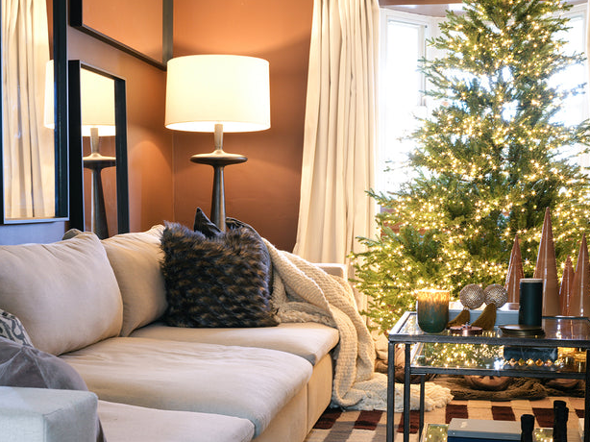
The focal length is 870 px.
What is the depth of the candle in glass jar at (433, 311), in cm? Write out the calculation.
Edge pixels: (432, 289), (432, 333)
Physical span ≈ 10.4 cm
Apparent span = 333 - 289 = 44 px
Depth = focal length * physical span / apparent span = 870 * 10.4 / 44 = 205.6 cm
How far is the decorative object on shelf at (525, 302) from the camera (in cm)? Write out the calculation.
Edge pixels: (522, 278), (522, 336)
Physical span ≈ 13.6 cm
Apparent span = 336 - 278 = 58 px
Depth = focal length * physical span / apparent span = 870 * 13.6 / 58 = 204.0 cm
